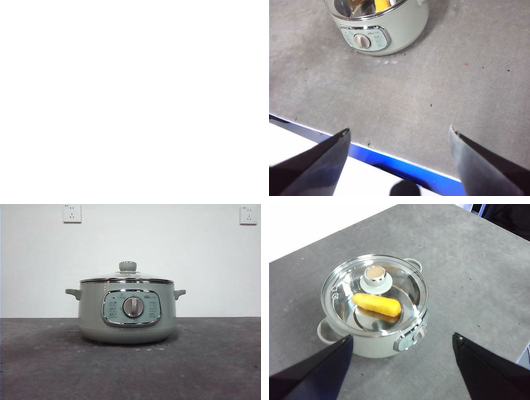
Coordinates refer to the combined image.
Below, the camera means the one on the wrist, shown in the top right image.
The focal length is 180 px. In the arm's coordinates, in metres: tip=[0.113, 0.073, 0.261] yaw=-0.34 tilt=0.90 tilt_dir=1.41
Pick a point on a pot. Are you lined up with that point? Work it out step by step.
Pot: at (379, 30)
Spot straight below the gripper: (429, 174)
Offset right in the image ~ -0.081 m
Offset up in the image ~ 0.275 m
Image right, in the arm's axes = (cos(yaw), sin(yaw)) = (cos(-0.34), sin(-0.34)) = (0.943, -0.333)
Image up, in the arm's axes = (-sin(yaw), cos(yaw)) = (0.333, 0.943)
Move = offset right * image right + offset up * image up = -0.081 * (0.943, -0.333) + 0.275 * (0.333, 0.943) = (0.015, 0.286) m
New position = tip + move = (0.113, 0.073) + (0.015, 0.286) = (0.128, 0.359) m
Length of the move = sqrt(0.015**2 + 0.286**2) = 0.286 m
Lined up (within 0.02 m)? 0.286 >= 0.02, so no
